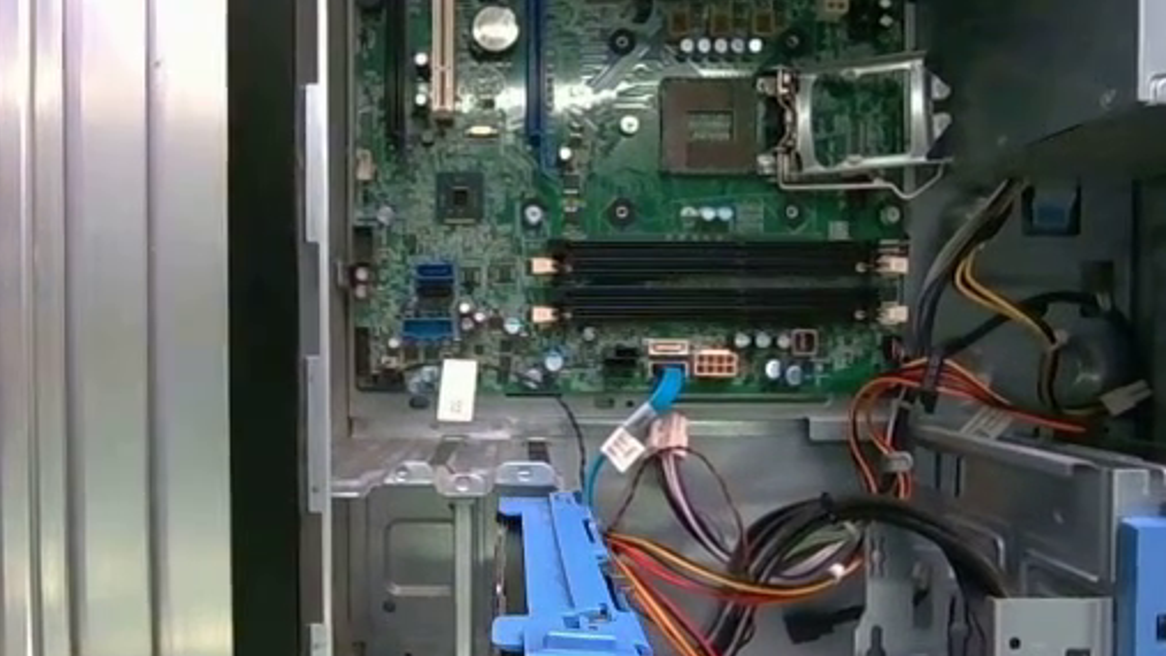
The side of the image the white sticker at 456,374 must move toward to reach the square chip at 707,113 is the right.
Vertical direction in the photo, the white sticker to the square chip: up.
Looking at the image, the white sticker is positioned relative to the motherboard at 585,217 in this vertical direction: down.
